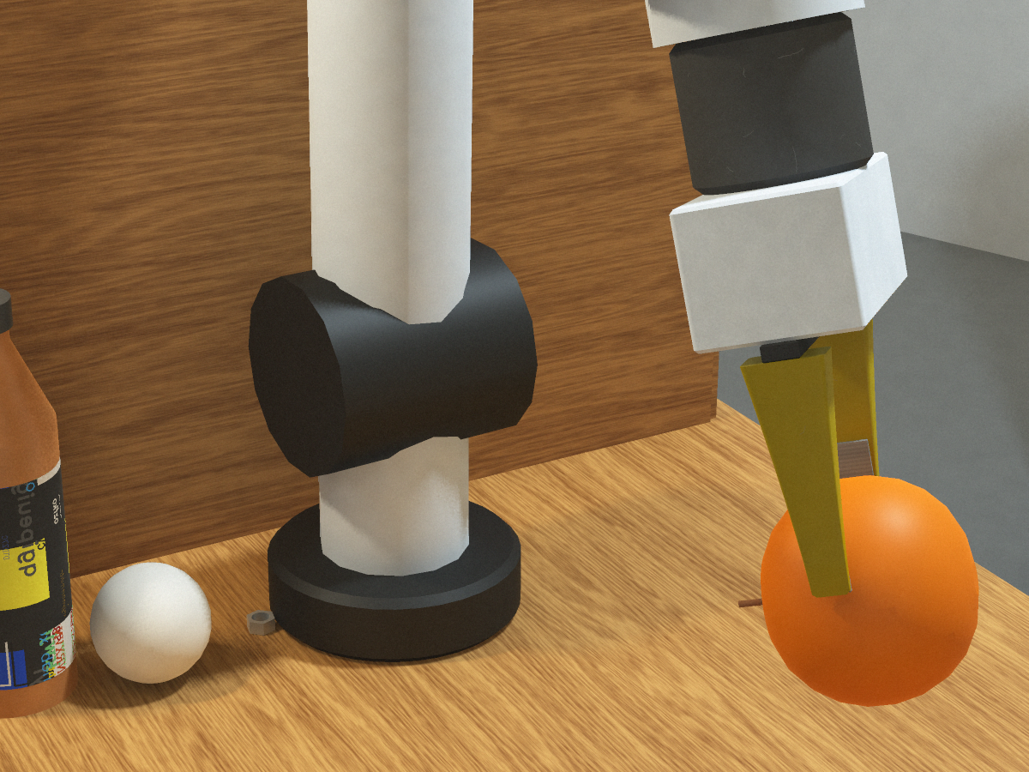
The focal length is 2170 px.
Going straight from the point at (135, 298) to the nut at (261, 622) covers 17.4 centimetres.
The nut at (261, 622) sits 106.8 centimetres from the camera.
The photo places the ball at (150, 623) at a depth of 99.5 centimetres.
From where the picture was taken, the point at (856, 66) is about 74.7 centimetres away.
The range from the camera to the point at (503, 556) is 107.4 centimetres.
